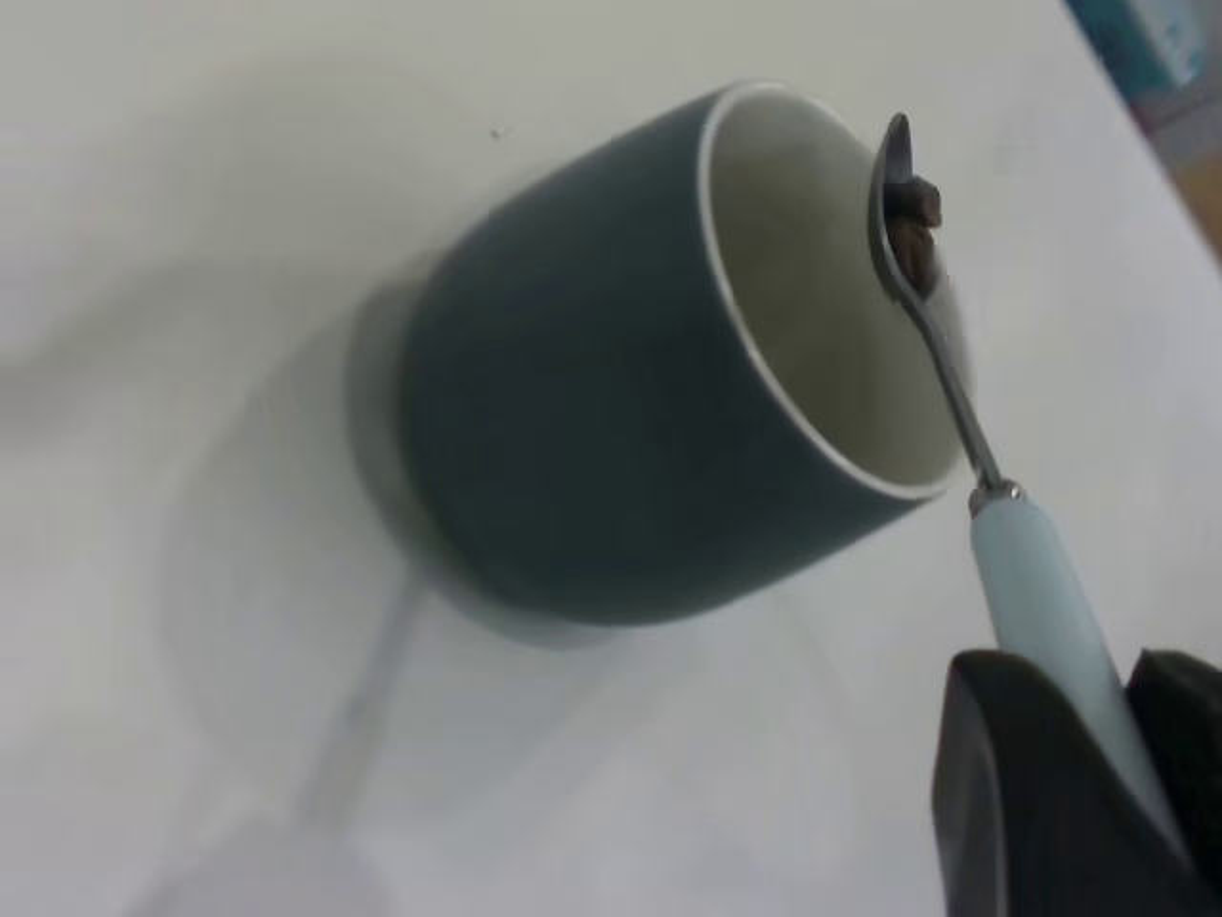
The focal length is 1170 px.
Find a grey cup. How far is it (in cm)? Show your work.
Location: (594, 423)
Edges: (570, 164), (767, 582)
Span in the image = sqrt((767 - 570)^2 + (582 - 164)^2) = 462 px
Actual span ≈ 8.3 cm
Depth = focal length * actual span / span in the image = 1170 * 8.3 / 462 = 21.0 cm
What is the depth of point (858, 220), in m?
0.224
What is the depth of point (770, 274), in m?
0.236
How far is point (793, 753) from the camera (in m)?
0.289
